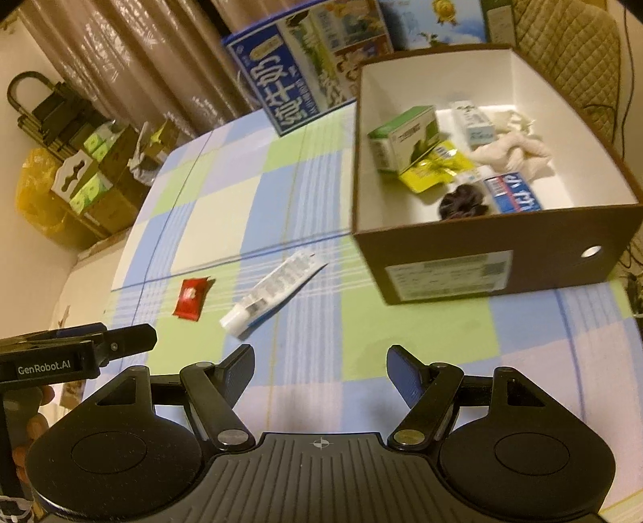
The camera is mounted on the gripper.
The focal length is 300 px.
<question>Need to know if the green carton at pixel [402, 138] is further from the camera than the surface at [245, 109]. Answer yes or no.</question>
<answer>no</answer>
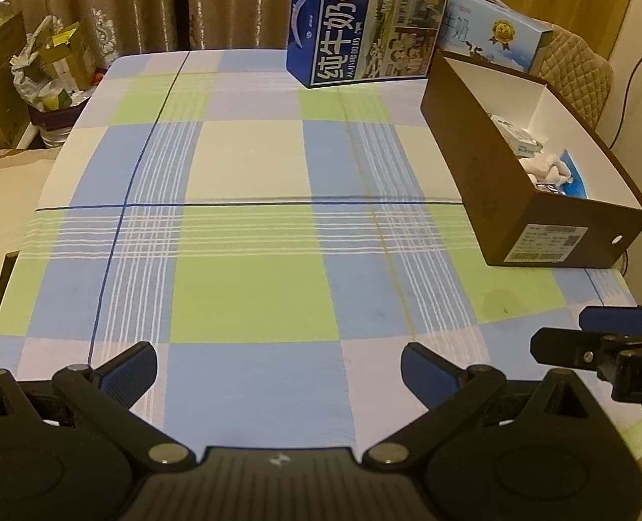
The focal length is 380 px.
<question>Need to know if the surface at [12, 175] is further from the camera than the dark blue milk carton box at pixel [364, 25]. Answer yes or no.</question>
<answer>yes</answer>
